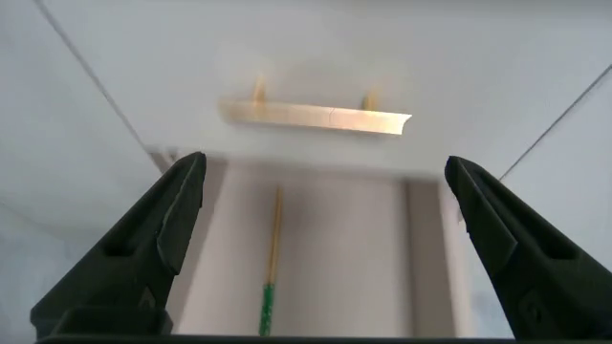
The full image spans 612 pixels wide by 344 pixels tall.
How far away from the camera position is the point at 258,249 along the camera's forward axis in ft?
1.491

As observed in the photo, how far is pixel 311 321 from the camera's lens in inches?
15.79

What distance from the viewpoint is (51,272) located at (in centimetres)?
83.7

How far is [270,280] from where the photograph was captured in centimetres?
42.8

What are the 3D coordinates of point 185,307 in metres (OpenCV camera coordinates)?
(-0.159, 0.180, 0.414)

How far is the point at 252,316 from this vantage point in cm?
40.8

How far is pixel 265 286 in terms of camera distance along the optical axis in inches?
16.68

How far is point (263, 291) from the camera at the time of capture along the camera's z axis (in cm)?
42.1

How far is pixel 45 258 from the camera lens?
86.2 centimetres

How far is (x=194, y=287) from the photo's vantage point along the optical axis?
0.430 m
